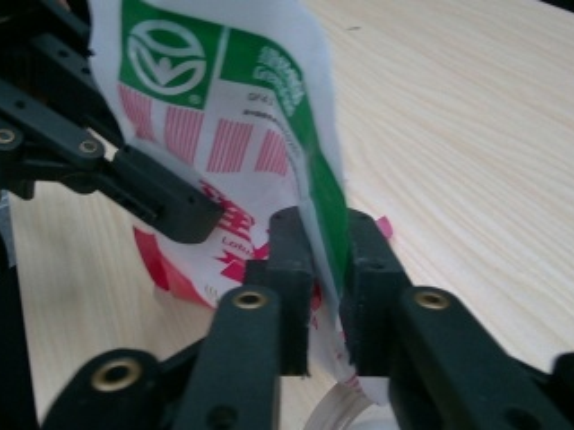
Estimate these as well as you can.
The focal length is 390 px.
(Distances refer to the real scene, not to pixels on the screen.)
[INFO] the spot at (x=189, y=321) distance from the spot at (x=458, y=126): 25.9cm
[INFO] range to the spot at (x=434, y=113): 33.6cm
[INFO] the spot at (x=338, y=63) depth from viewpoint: 39.7cm
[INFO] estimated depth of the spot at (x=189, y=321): 22.5cm
